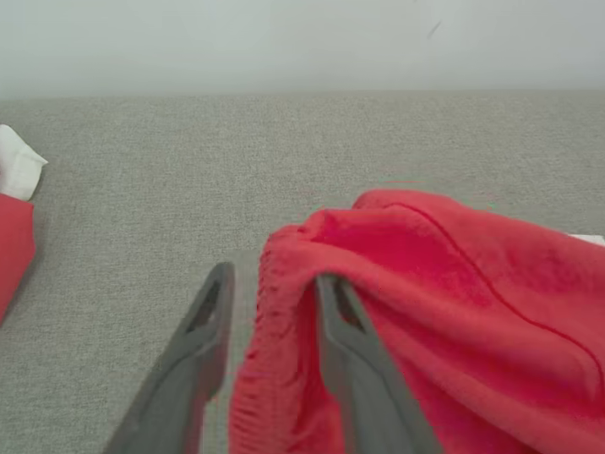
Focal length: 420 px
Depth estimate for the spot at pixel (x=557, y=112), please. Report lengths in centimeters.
38.1 centimeters from the camera.

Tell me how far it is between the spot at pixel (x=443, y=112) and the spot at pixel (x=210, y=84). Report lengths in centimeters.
~24.6 centimeters

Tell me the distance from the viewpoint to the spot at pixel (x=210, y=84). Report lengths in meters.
It's roughly 0.454 meters from the lens.

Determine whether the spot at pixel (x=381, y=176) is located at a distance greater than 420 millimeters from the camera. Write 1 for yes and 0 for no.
0

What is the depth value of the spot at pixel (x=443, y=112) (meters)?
The spot at pixel (x=443, y=112) sits about 0.363 meters away.

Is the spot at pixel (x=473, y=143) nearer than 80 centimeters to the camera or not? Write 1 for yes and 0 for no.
1

